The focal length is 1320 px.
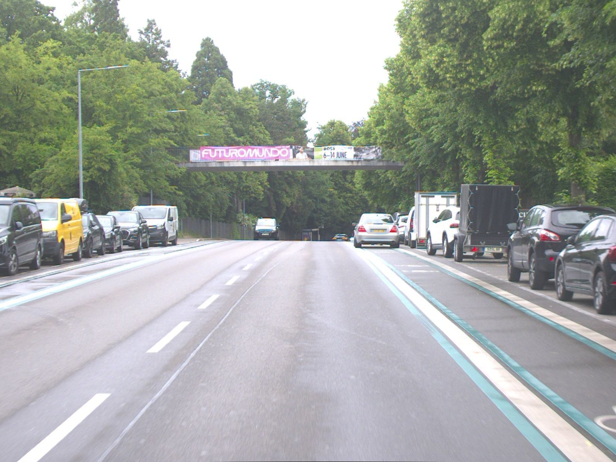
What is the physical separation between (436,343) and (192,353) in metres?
2.99

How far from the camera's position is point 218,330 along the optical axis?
1593cm

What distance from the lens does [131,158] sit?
246 feet

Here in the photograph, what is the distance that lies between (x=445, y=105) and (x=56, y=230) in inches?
1073

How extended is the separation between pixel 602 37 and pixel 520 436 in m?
21.1

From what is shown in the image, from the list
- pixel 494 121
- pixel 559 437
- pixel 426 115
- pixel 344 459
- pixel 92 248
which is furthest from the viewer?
pixel 426 115

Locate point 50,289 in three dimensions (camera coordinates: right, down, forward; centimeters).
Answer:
(-496, 112, 2544)

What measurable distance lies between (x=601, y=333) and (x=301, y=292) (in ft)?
25.7

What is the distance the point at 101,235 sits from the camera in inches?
1735

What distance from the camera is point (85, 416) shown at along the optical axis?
9563 millimetres

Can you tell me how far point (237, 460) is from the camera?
783cm

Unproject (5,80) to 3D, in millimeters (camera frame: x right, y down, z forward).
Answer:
(-18193, -8978, 79488)

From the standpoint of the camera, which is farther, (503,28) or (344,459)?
(503,28)

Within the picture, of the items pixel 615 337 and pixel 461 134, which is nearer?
pixel 615 337

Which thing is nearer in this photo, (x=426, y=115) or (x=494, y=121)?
(x=494, y=121)

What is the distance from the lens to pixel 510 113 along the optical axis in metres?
52.3

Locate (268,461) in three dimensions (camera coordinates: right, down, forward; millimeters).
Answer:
(-236, 1377, 7933)

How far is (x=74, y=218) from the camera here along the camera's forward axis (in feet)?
128

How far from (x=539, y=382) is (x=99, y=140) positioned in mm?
65215

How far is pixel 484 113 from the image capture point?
51741 millimetres

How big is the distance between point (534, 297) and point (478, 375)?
10234 millimetres

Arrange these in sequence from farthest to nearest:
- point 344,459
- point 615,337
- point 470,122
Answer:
1. point 470,122
2. point 615,337
3. point 344,459

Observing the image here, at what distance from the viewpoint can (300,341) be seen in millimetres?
14627
